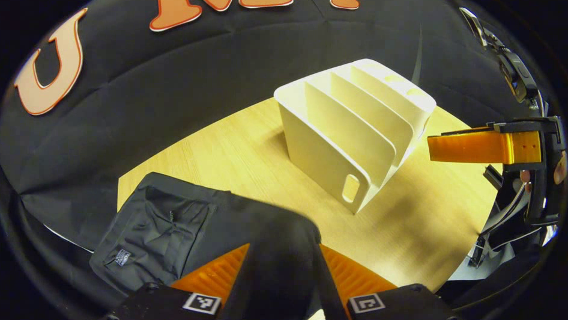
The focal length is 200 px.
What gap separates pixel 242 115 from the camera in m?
0.63

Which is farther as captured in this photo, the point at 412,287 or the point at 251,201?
the point at 251,201

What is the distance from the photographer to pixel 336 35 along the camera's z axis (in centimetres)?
55.2

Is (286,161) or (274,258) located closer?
(274,258)

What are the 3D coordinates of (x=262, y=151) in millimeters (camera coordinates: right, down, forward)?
(-55, -26, 497)

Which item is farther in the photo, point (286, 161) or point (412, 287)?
point (286, 161)

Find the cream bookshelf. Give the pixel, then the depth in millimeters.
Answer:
[354,133], 342 millimeters

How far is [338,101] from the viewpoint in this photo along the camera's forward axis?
0.33 metres

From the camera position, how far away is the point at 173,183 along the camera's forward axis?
35.6cm

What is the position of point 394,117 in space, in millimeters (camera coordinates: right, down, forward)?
(220, -100, 332)

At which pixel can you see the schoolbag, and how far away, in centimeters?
[178, 236], 27.6 centimeters

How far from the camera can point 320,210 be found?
0.36 meters

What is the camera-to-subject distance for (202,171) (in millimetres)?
481

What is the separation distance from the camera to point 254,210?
0.34 meters

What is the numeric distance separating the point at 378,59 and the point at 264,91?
592 millimetres

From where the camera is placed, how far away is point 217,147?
1.757 feet

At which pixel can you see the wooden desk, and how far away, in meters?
(231, 151), 0.514 meters

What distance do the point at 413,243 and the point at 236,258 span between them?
1.160ft

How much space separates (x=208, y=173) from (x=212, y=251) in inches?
9.99

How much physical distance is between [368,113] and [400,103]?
0.11 meters
